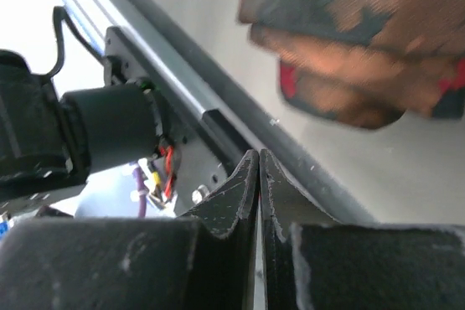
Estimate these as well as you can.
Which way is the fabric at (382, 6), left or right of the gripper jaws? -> right
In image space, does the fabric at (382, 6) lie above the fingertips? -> yes
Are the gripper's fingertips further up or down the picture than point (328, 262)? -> up
